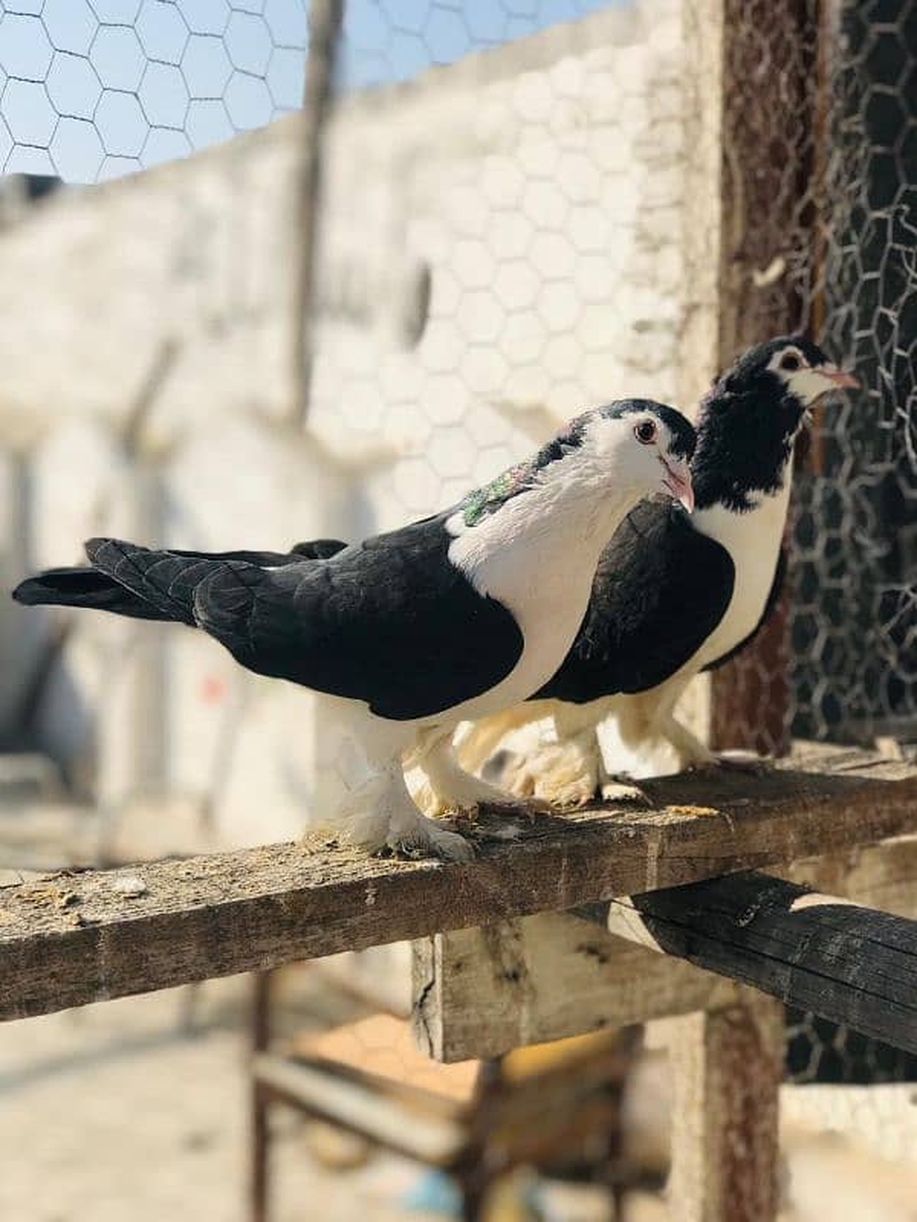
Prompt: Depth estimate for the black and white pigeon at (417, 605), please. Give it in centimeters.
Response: 91.1 centimeters.

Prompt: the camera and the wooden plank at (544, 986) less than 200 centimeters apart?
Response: Yes

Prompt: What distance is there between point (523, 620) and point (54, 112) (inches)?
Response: About 12.6 inches.

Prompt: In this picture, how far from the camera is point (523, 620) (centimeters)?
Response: I'd say 91.6 centimeters.

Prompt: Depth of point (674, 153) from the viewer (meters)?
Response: Looks like 1.263 meters.

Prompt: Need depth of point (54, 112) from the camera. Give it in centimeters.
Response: 91.1 centimeters, roughly.

